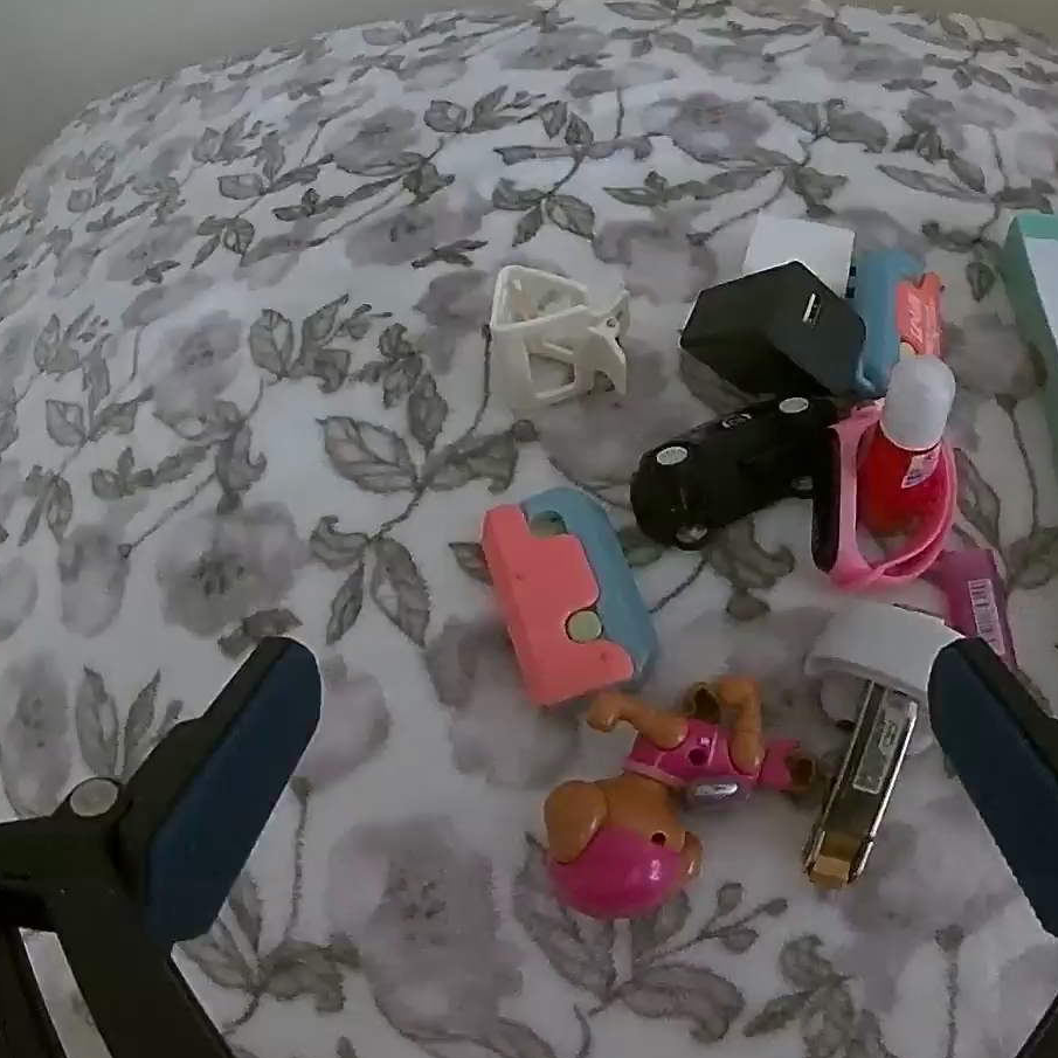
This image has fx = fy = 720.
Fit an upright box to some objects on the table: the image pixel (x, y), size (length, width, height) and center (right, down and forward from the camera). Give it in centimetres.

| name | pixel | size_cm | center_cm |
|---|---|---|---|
| pink toy dog figure | [619, 846] | [7.7, 5.4, 3.5] | [3.5, 7.4, 19.3] |
| white plastic cube frame | [551, 343] | [5.7, 3.4, 4.8] | [0.8, -6.9, 26.2] |

